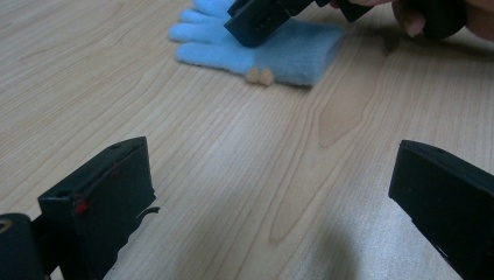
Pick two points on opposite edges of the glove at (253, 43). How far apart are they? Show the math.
Real size ≈ 12.4 cm
Opposite edges: (175, 24), (329, 63)
Size in the image = √((329 - 175)² + (63 - 24)²) = 159 px
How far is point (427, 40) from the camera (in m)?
0.20
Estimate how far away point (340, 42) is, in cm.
19.7
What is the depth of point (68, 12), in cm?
23.1
